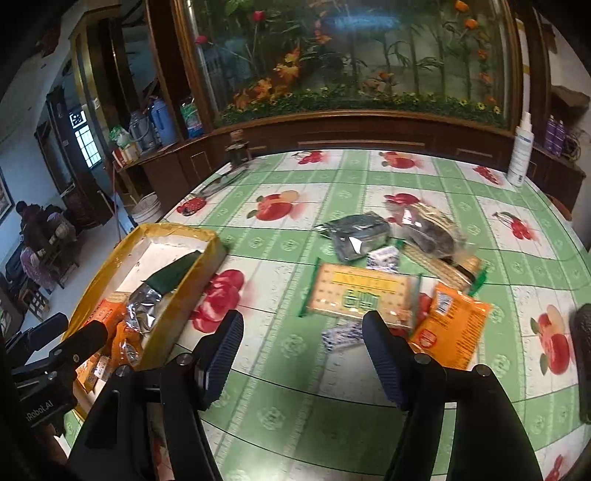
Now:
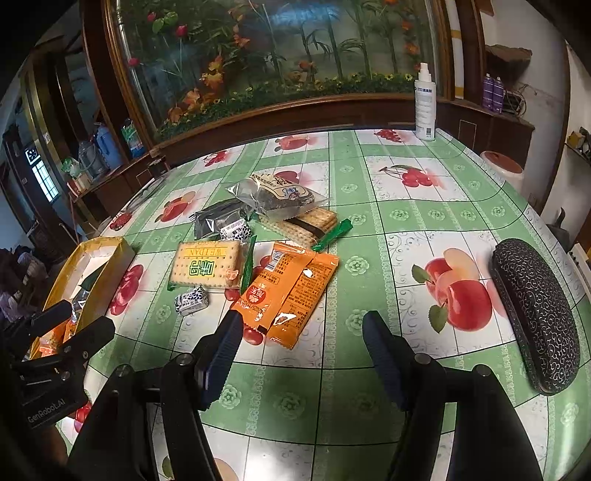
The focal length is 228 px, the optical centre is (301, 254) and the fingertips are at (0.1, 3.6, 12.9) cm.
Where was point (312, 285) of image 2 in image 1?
[473, 331]
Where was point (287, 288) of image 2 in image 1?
[457, 334]
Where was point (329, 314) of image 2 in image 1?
[480, 359]
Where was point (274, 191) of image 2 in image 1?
[449, 231]
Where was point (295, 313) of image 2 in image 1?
[462, 358]
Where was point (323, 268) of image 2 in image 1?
[480, 316]
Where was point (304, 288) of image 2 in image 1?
[468, 334]
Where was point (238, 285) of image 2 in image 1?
[407, 326]
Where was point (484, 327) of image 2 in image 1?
[565, 372]
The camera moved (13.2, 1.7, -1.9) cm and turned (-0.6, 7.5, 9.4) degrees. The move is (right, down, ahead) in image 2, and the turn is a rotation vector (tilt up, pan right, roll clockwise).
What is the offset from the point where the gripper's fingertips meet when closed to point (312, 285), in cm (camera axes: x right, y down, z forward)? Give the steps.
In image 1: (473, 331)
Lens distortion: too large to triangulate
Estimated depth ~ 18.9 cm
Right of the camera = (x - centre x) * depth / focal length = (312 - 301) * 18.9 / 228 = 0.9 cm
Down from the camera = (y - centre y) * depth / focal length = (285 - 254) * 18.9 / 228 = 2.6 cm
Offset = (right, down, depth) - fingertips = (0.9, 2.6, 18.9) - (0.1, 3.6, 12.9) = (0.8, -1.0, 6.0) cm
Would closing now pinch that exact spot? no
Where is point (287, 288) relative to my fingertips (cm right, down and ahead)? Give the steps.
In image 1: (457, 334)
Lens distortion: too large to triangulate
Estimated depth ~ 18.9 cm
Right of the camera = (x - centre x) * depth / focal length = (287 - 301) * 18.9 / 228 = -1.2 cm
Down from the camera = (y - centre y) * depth / focal length = (288 - 254) * 18.9 / 228 = 2.8 cm
Offset = (right, down, depth) - fingertips = (-1.2, 2.8, 18.9) - (0.1, 3.6, 12.9) = (-1.3, -0.8, 6.0) cm
Would closing now pinch that exact spot? no
